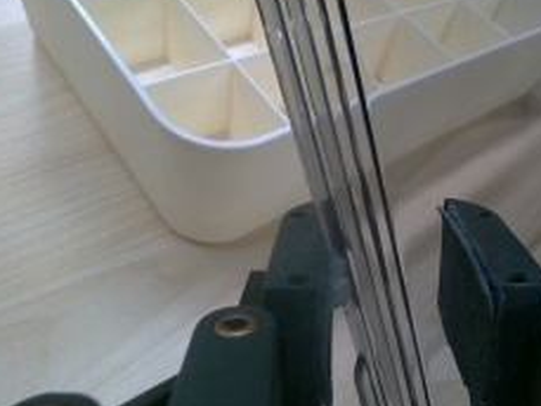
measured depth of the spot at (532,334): 7.0 cm
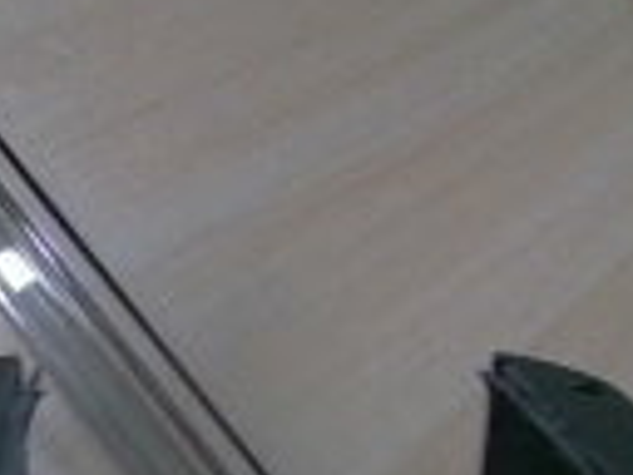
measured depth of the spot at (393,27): 17.8 cm
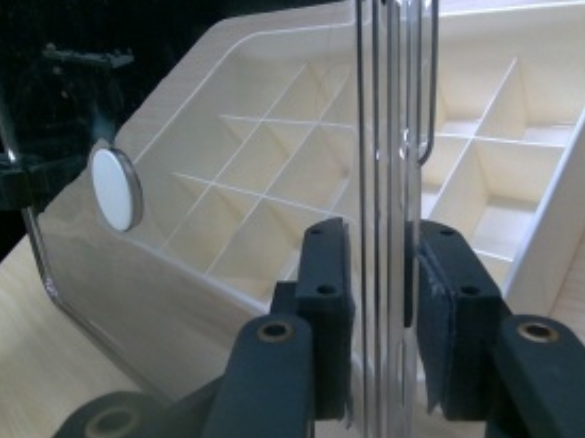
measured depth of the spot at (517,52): 24.7 cm
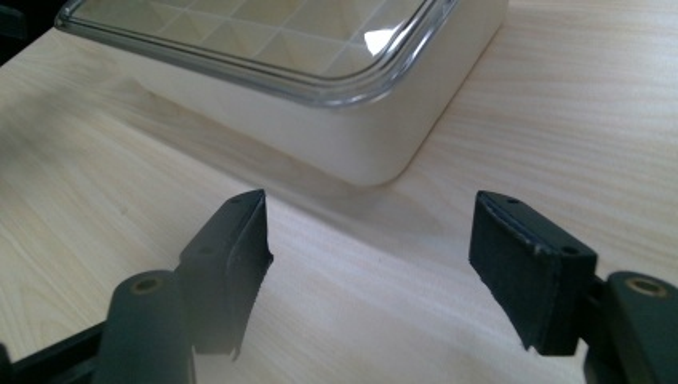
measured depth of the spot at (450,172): 19.9 cm
